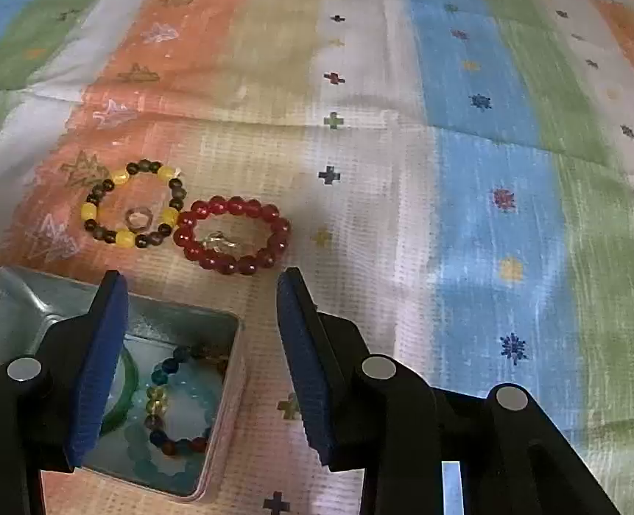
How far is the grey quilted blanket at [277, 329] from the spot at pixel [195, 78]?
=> I can't see the grey quilted blanket here.
Give the depth of the tin at [23, 309] relative to the camera.
=> Depth: 22.6 centimetres.
